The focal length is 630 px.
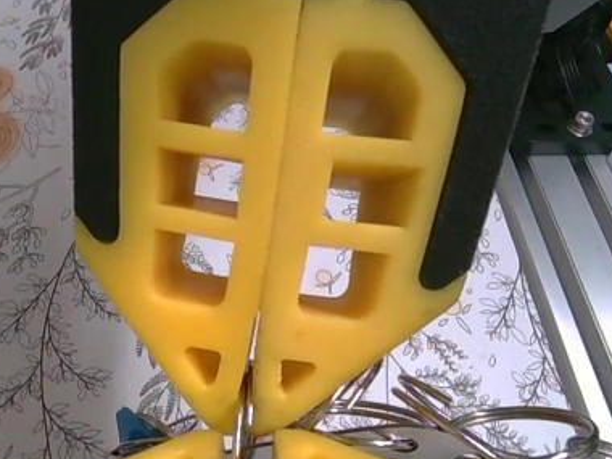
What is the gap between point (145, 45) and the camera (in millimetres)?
74

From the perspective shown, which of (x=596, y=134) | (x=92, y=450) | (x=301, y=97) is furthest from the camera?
(x=596, y=134)

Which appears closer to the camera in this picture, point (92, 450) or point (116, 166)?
point (116, 166)

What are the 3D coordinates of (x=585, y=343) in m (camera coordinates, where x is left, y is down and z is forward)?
(-0.115, 0.047, 0.273)

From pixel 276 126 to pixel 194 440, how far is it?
0.044 m

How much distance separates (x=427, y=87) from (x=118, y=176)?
0.130 ft

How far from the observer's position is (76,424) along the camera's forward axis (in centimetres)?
22.5

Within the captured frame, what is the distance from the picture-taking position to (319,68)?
0.074 metres

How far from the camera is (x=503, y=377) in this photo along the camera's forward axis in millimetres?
259

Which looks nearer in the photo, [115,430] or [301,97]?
[301,97]

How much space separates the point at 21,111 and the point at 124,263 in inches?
10.65

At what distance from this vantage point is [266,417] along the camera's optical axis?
0.296 feet

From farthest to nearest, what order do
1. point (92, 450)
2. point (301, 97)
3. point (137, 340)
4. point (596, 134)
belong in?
point (596, 134), point (137, 340), point (92, 450), point (301, 97)

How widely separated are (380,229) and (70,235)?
22.3 cm

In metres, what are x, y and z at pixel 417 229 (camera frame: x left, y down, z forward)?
(-0.014, 0.000, 0.081)

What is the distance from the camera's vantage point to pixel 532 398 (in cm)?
25.5

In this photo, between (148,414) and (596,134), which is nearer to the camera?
(148,414)

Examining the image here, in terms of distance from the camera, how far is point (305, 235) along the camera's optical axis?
0.267 feet

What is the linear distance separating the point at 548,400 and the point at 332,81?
0.215m

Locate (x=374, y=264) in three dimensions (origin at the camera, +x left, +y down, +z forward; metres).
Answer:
(-0.009, 0.005, 0.087)

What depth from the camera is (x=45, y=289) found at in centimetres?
25.6

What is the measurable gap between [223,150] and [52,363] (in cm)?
19.4

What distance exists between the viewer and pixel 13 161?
29.4 centimetres
